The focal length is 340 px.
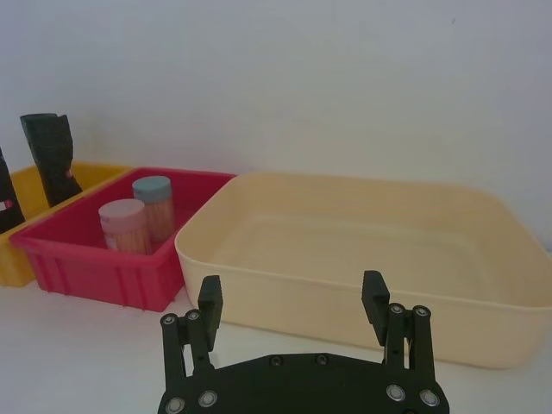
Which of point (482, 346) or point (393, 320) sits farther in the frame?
point (482, 346)

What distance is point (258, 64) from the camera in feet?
1.537

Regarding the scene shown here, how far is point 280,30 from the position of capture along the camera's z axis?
0.439 meters

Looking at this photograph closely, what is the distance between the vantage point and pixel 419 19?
0.392m

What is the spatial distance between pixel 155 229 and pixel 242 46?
10.97 inches

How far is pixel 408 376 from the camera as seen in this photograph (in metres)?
0.106

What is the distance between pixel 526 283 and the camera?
326mm

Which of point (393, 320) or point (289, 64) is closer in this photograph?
point (393, 320)

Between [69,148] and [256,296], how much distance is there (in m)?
0.375

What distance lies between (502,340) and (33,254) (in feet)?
1.450

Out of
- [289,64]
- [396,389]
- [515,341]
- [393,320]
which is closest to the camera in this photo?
[396,389]

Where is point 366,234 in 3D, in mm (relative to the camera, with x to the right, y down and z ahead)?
(129, 40, 494)

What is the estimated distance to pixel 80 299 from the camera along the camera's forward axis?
368 millimetres

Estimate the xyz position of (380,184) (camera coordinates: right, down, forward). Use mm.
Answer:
(148, -33, 485)

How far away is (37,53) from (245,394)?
2.167 ft

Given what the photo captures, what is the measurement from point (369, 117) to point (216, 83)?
227 millimetres

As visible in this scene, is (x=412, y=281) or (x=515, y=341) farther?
(x=412, y=281)

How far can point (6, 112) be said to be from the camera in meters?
0.616

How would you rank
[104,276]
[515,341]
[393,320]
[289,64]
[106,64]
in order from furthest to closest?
[106,64] > [289,64] > [104,276] > [515,341] > [393,320]

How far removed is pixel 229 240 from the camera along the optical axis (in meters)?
0.462

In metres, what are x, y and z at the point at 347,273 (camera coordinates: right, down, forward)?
(0.086, 0.082, 0.418)

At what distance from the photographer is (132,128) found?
0.570m

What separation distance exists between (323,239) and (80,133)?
1.534 feet
